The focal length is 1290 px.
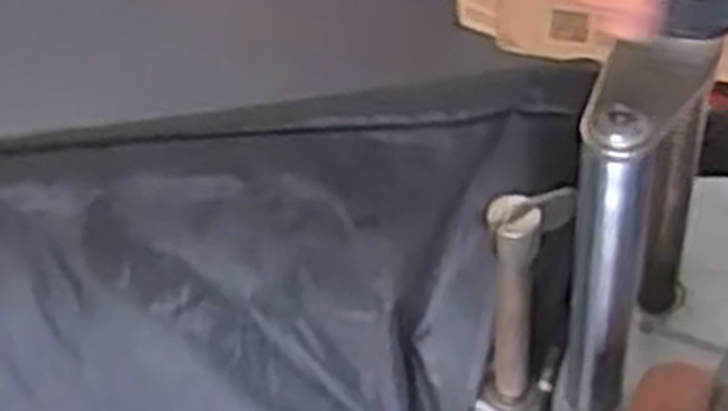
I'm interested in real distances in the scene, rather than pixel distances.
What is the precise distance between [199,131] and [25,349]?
5.07 inches

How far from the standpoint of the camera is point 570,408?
430 mm

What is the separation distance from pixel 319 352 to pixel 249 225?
0.083 meters

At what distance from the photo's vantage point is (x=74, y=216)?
1.528ft

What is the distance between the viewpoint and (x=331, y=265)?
1.594 feet

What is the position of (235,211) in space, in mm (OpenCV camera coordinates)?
(-46, 2, 467)

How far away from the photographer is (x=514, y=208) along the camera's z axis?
42.9cm

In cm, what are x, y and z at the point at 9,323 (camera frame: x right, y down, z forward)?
(-14.0, 4.7, 51.0)

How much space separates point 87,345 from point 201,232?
3.10 inches

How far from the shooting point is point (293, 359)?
543mm

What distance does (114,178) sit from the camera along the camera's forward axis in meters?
0.460

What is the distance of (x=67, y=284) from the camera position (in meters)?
0.492

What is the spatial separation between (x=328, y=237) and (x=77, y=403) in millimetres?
153

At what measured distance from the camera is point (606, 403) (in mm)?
426

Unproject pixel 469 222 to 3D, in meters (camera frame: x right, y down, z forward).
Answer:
(0.040, 0.006, 0.487)

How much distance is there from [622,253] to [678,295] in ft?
0.308

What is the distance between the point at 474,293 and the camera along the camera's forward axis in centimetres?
50.2

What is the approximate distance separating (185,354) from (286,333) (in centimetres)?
4.2
